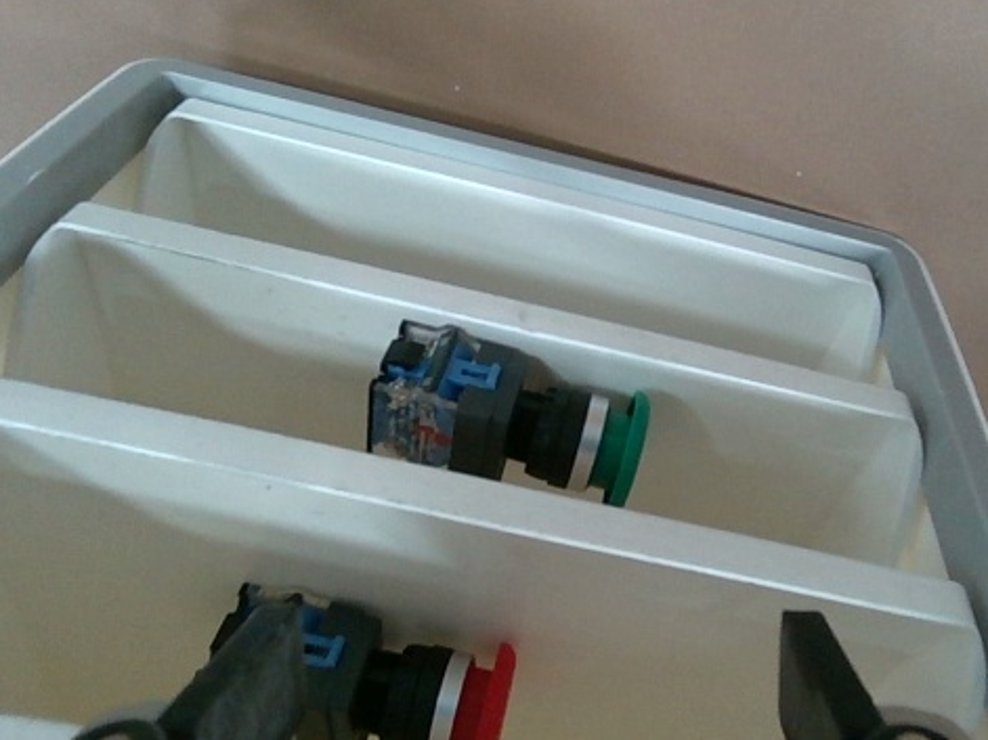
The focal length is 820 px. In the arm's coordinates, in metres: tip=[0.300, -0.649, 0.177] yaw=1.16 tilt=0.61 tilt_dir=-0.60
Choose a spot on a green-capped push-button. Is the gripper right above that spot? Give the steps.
Green-capped push-button: at (504, 428)
Where the gripper would land: (563, 544)
Offset right in the image ≈ -0.023 m
Offset up in the image ≈ -0.008 m (as if seen from straight overhead; perspective puts the point's pixel above the landing spot)
Image right, in the arm's axes = (cos(yaw), sin(yaw)) = (cos(1.16), sin(1.16)) = (0.399, 0.917)
Image up, in the arm's axes = (-sin(yaw), cos(yaw)) = (-0.917, 0.399)
Move = offset right * image right + offset up * image up = -0.023 * (0.399, 0.917) + (-0.008) * (-0.917, 0.399) = (-0.002, -0.024) m
New position = tip + move = (0.300, -0.649) + (-0.002, -0.024) = (0.298, -0.673) m
Distance to move = sqrt((-0.002)^2 + (-0.024)^2) = 0.024 m
Lined up (within 0.02 m)? 0.024 >= 0.02, so no
